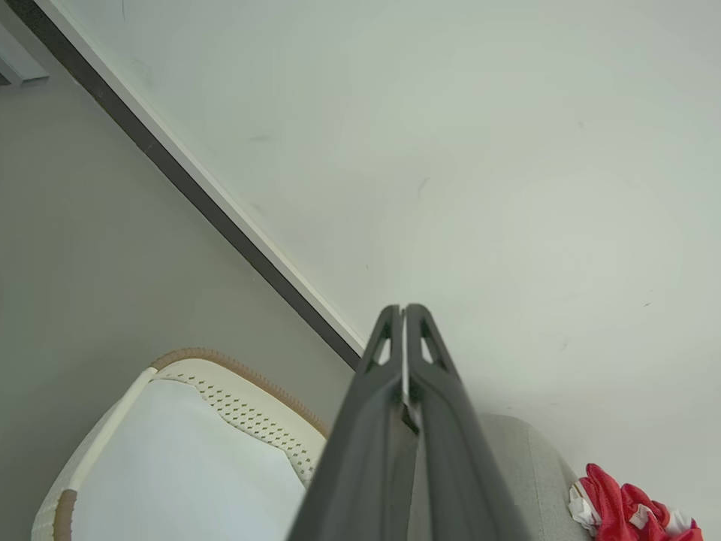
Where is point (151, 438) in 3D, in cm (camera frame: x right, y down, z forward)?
(-22.8, 18.4, 40.7)

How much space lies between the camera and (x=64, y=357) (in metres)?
0.446

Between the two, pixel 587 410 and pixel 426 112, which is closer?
pixel 426 112

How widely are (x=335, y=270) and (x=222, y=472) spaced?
1.276 feet

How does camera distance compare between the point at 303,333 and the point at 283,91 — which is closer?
the point at 283,91

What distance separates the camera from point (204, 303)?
2.073ft

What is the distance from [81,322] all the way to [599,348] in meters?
0.856

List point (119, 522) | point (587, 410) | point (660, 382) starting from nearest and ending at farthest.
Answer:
point (119, 522) → point (660, 382) → point (587, 410)

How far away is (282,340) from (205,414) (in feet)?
0.853

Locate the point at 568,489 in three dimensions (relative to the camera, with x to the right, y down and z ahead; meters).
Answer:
(0.360, 0.382, 0.581)

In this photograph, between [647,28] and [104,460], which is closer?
[104,460]

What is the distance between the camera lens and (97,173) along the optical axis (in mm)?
589

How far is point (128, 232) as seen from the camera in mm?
585

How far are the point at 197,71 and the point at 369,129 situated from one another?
0.906 ft

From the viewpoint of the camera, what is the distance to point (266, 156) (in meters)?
0.635

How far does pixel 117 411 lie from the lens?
306 millimetres

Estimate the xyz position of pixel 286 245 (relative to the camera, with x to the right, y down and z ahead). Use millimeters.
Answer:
(-140, -48, 719)

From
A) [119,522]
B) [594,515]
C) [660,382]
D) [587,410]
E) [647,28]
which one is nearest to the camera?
[119,522]

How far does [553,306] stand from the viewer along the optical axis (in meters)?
0.658

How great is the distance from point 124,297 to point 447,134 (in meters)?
0.522

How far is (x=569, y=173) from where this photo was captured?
538 mm

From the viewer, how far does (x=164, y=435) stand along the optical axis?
0.420m

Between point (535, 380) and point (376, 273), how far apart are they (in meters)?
0.426
